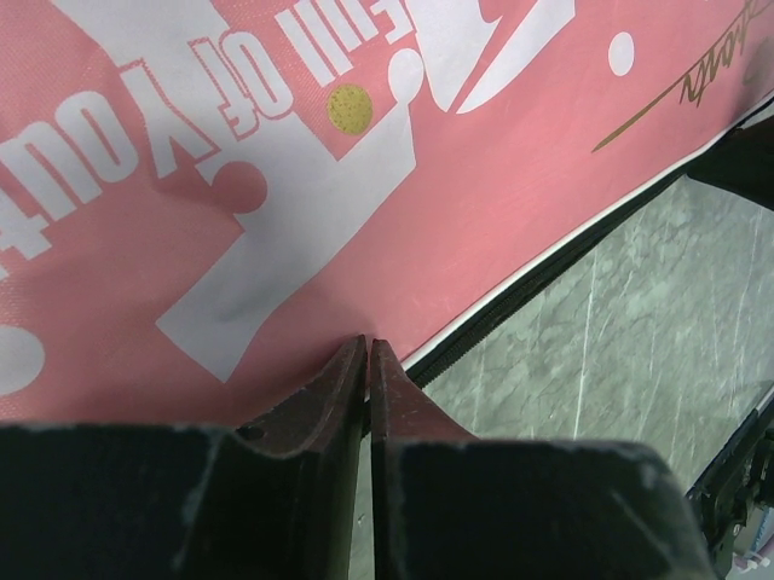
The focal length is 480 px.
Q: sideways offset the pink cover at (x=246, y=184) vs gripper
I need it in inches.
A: Left by 1.1 in.
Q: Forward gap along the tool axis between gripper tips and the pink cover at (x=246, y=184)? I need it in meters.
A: 0.011 m.
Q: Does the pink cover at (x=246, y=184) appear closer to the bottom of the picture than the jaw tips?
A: No.
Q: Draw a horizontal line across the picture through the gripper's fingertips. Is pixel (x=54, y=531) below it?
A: Yes.
